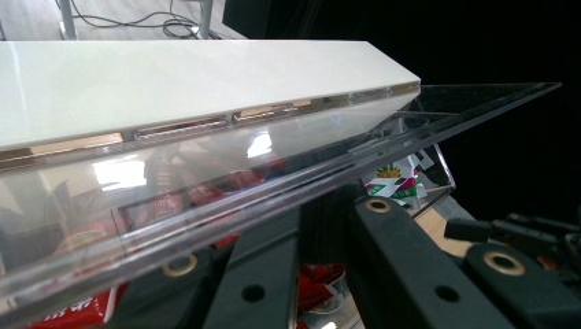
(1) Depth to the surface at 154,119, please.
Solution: ~12.1 cm.
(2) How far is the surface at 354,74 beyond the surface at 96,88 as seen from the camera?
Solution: ~8.9 cm.
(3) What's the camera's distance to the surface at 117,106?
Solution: ~11.9 cm.
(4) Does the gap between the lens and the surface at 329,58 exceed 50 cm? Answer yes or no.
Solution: No.
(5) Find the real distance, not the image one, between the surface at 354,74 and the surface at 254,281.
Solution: ~18.8 cm.
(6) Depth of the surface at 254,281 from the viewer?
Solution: ~5.2 cm.
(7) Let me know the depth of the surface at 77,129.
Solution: ~10.5 cm.
